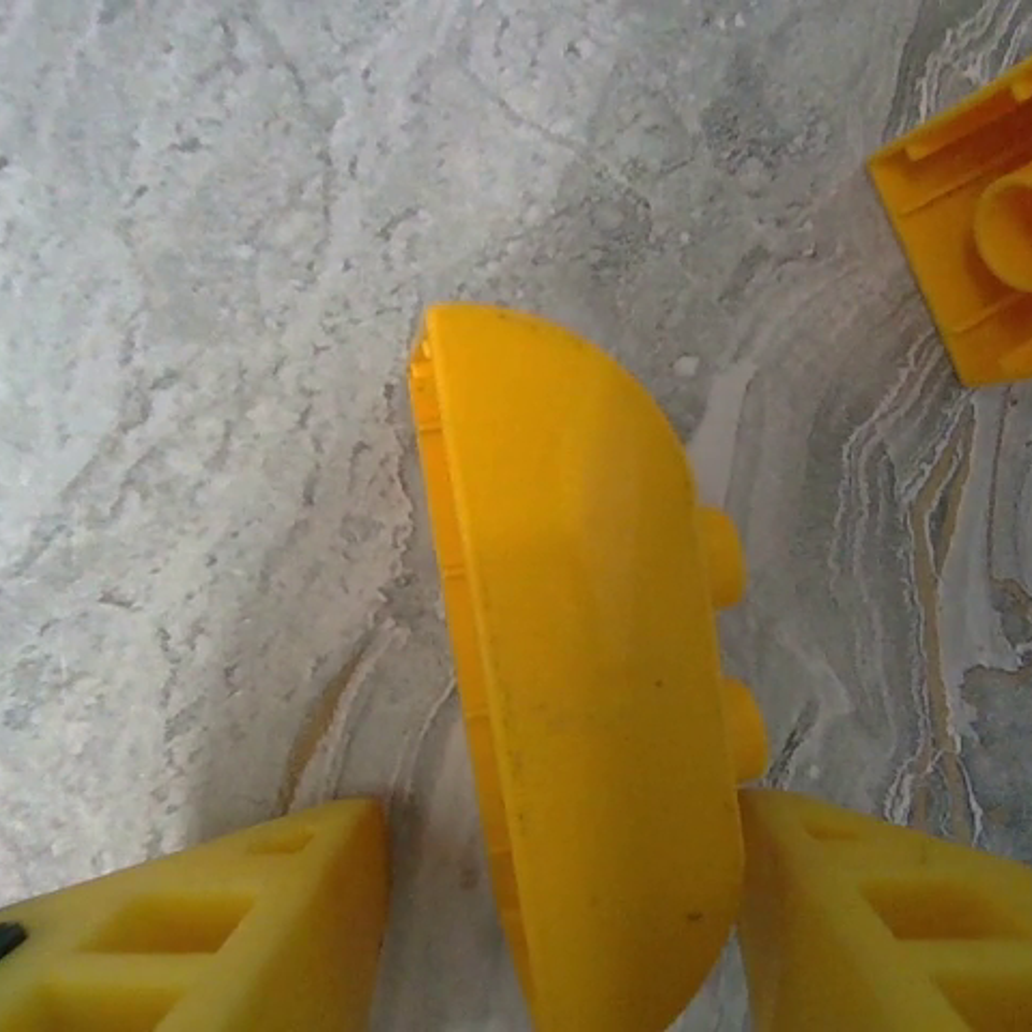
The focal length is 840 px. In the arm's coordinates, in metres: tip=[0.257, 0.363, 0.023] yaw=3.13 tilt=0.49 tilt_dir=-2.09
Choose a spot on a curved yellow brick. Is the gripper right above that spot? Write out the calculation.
Curved yellow brick: at (581, 710)
Going straight down, the gripper lands at: (560, 834)
Error right in the picture ≈ -0.006 m (measured in the arm's xy plane; from this camera angle, the point appears right of the landing spot)
Error up in the picture ≈ 0.022 m
Picture right, in the arm's axes = (cos(yaw), sin(yaw)) = (cos(3.13), sin(3.13)) = (-1.000, 0.012)
Picture up, in the arm's axes = (-sin(yaw), cos(yaw)) = (-0.012, -1.000)
Move = error right × picture right + error up × picture up = -0.006 × (-1.000, 0.012) + 0.022 × (-0.012, -1.000) = (0.006, -0.022) m
Goal = tip + move = (0.257, 0.363) + (0.006, -0.022) = (0.263, 0.341) m
Distance to move = √(0.006² + (-0.022)²) = 0.023 m
Lined up (within 0.02 m)? 0.023 ≥ 0.02, so no
